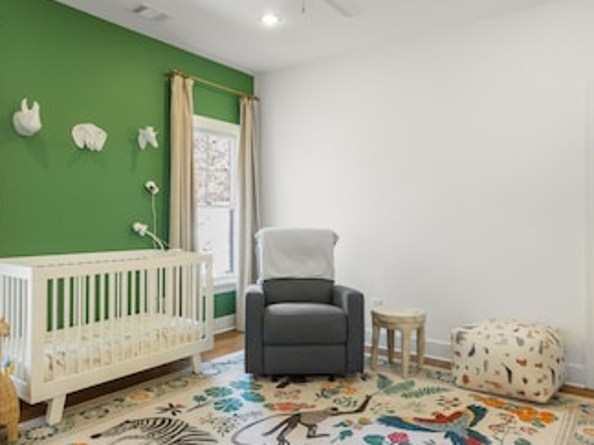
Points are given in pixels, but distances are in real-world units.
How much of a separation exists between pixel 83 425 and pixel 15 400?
1.26 feet

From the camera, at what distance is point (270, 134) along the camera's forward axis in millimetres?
4843

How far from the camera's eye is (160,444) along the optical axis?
2.31m

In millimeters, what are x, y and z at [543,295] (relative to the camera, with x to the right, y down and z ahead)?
(1691, 507, 3407)

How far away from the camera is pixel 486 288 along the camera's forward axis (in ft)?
11.9

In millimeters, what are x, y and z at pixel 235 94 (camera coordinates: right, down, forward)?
(-617, -1259, 4660)

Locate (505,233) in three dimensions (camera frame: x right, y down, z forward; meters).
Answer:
(1.50, 0.08, 3.56)

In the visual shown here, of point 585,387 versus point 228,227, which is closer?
point 585,387

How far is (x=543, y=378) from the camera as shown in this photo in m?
2.91

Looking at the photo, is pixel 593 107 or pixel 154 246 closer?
pixel 593 107

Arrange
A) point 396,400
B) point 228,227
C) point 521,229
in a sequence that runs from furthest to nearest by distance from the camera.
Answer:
point 228,227
point 521,229
point 396,400

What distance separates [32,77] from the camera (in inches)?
119

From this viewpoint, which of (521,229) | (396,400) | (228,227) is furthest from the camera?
(228,227)

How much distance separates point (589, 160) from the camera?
3.21 meters

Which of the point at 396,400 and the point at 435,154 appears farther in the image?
the point at 435,154

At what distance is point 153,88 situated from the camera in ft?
12.6

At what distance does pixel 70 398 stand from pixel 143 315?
0.65 metres

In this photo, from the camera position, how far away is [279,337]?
3.13m

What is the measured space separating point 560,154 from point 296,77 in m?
2.43

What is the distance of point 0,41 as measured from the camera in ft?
9.38

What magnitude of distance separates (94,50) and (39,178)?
3.41ft

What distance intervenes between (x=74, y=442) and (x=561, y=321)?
3.09 m

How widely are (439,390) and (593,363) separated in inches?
40.6
